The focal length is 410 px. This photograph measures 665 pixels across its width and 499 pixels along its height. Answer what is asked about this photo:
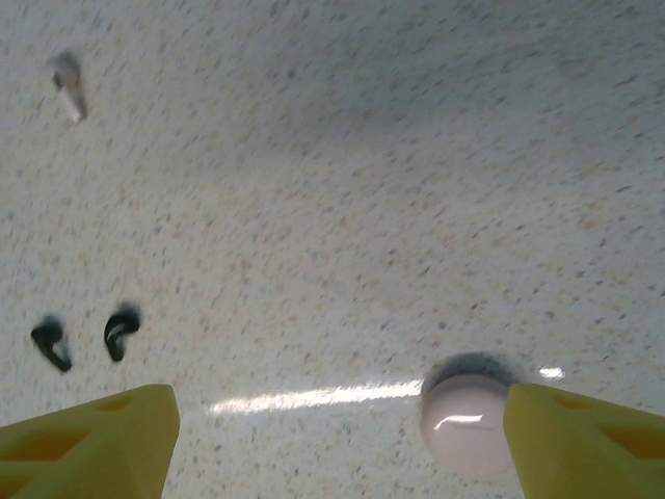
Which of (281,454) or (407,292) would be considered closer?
(407,292)

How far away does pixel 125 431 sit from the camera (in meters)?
0.07

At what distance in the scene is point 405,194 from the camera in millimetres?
196

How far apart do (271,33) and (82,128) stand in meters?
0.12

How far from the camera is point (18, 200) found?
23.8 cm

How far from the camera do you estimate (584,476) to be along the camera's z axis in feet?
0.21

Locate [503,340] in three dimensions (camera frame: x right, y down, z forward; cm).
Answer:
(8.2, 4.2, 19.6)

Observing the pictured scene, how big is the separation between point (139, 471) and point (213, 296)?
0.485 feet

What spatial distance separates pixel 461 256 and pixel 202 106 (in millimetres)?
151

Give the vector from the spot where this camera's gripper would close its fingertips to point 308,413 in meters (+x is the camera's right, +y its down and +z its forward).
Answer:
(-0.015, 0.052, 0.128)

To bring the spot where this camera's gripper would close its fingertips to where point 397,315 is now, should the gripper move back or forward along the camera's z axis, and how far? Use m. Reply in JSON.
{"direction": "forward", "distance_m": 0.112}

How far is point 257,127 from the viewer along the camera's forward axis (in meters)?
0.20

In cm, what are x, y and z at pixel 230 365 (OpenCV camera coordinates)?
(-5.8, 6.2, 22.6)

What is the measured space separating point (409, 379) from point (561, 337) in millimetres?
75

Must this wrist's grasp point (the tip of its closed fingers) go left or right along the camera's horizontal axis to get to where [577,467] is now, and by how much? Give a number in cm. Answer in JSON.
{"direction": "right", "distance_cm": 3.9}

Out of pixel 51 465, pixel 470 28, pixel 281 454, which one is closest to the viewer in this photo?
pixel 51 465

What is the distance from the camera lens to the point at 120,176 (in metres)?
0.22

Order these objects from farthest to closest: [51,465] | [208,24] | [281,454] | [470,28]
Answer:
[281,454]
[208,24]
[470,28]
[51,465]

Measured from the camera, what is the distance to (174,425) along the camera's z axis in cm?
9.4

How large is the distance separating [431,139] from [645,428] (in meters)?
0.15

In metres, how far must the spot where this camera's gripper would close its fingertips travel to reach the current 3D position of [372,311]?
0.12

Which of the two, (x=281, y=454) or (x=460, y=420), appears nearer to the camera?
(x=460, y=420)

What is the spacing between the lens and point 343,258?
0.21m

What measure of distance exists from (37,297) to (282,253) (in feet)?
0.52

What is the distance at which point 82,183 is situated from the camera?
0.23 m

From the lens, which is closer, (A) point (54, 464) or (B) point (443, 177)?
(A) point (54, 464)

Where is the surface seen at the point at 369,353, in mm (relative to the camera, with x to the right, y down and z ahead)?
(18, 52, 210)
